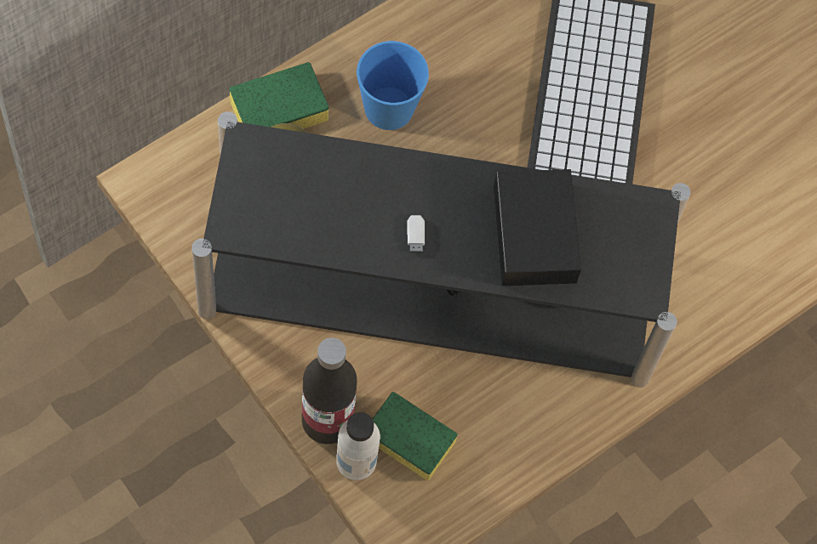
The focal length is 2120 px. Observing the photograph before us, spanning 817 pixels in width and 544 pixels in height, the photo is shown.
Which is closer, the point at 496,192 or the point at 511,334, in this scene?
the point at 496,192

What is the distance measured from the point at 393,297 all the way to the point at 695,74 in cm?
49.4

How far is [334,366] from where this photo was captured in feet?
7.41

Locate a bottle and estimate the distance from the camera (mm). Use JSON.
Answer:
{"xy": [357, 446], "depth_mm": 2344}

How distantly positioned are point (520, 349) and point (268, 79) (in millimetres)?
455

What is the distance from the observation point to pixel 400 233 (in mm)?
2355

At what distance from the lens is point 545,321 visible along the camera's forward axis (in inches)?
99.24

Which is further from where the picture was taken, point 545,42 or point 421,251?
point 545,42

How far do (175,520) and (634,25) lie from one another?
1.06 m

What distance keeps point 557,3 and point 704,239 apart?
0.36 m

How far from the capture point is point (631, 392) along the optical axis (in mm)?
2502

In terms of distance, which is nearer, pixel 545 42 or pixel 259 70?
pixel 545 42

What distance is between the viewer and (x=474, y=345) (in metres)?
2.50

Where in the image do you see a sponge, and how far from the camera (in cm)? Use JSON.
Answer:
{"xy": [413, 435], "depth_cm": 243.6}

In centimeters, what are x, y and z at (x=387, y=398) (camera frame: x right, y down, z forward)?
(-2.4, 14.6, 245.2)

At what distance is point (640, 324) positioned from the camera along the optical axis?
8.289 ft

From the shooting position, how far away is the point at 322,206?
7.750ft

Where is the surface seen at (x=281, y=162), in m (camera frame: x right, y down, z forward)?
(-0.143, -0.123, 2.380)

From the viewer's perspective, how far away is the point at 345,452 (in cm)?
236.1
